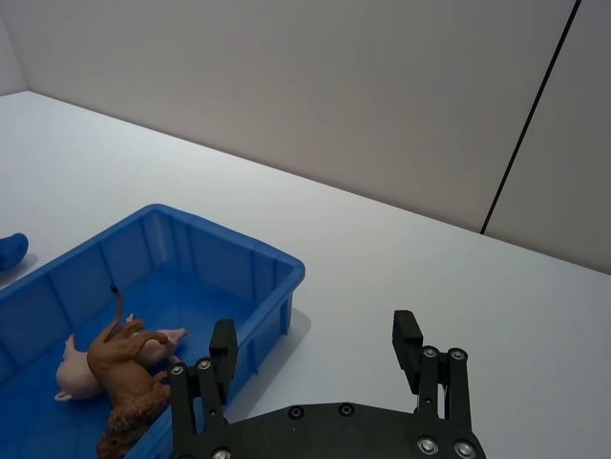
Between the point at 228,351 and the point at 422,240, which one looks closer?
the point at 228,351

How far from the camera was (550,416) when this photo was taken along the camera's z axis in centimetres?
29.0

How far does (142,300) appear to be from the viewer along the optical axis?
1.177ft

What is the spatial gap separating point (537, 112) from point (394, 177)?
0.585ft

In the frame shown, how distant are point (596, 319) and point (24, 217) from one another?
65.2cm

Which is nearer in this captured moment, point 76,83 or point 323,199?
point 323,199

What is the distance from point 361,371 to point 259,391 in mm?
86

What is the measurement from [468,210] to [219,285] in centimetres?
32.5

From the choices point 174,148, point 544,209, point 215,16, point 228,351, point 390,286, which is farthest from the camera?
point 174,148

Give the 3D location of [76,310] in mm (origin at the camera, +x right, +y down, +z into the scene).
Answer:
(-195, 69, 322)

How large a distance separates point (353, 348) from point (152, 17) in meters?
0.567

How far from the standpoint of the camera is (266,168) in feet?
1.954

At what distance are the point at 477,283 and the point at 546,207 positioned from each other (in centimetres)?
12.8

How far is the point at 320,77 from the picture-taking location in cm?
49.3

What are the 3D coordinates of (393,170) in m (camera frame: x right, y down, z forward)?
(0.122, -0.080, 0.508)

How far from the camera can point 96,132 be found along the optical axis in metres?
0.666

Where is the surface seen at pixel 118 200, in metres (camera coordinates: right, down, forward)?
(-0.247, -0.040, 0.501)

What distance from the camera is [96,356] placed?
10.06 inches

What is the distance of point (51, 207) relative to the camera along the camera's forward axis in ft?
1.572

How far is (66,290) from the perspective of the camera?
30.7 cm

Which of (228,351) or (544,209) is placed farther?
(544,209)

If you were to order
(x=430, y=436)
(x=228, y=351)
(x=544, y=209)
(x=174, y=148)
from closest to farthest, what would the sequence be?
(x=430, y=436) → (x=228, y=351) → (x=544, y=209) → (x=174, y=148)

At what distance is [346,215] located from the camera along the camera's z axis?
0.500 m
